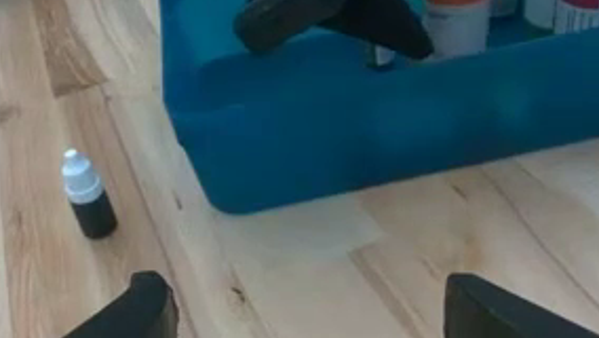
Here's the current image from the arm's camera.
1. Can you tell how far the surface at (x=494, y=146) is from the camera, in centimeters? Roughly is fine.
about 35 cm
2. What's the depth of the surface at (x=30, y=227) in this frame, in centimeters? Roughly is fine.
about 36 cm
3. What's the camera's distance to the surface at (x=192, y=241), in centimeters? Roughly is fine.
about 34 cm
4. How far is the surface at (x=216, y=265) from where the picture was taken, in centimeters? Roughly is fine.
about 32 cm
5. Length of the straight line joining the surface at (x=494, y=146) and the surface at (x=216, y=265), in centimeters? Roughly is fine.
about 15 cm
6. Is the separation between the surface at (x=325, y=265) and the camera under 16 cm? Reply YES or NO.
NO
